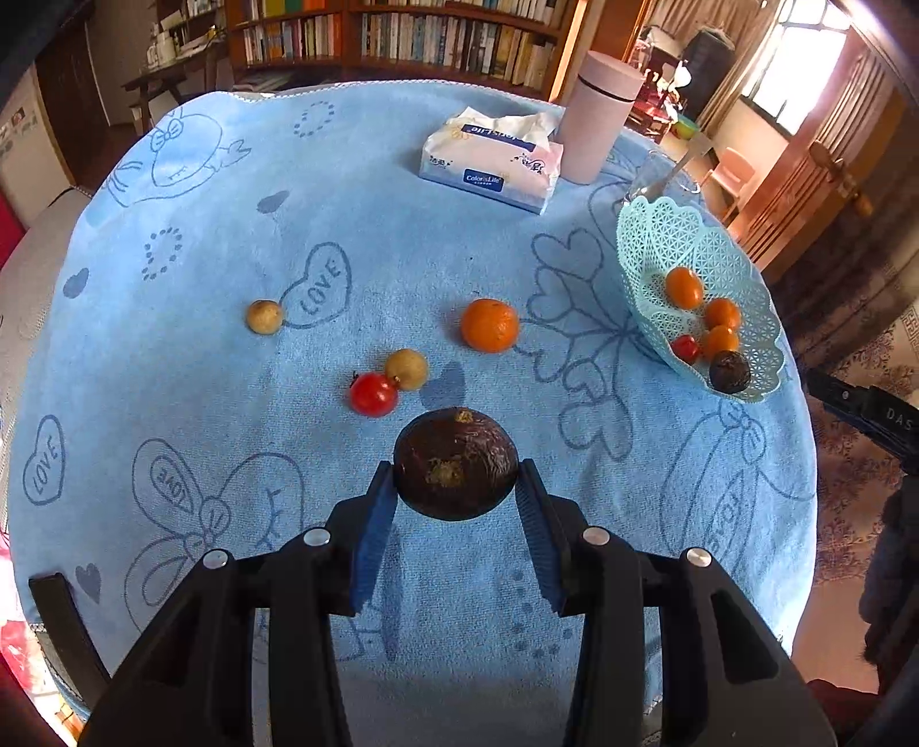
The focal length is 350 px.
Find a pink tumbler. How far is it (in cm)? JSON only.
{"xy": [597, 115], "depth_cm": 26.2}
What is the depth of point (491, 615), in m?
0.178
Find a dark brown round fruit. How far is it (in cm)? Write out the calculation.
Location: (456, 462)
Endpoints: (394, 464), (517, 464)
Span in pixels = 517 - 394 = 123 px
Physical span ~ 4.1 cm
Depth = focal length * physical span / span in pixels = 350 * 4.1 / 123 = 11.7 cm
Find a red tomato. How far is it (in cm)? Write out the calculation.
Location: (374, 394)
Endpoints: (348, 395), (398, 395)
Span in pixels = 398 - 348 = 50 px
Physical span ~ 3.0 cm
Depth = focal length * physical span / span in pixels = 350 * 3.0 / 50 = 21.0 cm
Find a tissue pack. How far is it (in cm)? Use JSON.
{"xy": [489, 157], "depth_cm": 27.5}
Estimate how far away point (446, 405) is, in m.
0.231
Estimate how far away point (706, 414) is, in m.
0.255
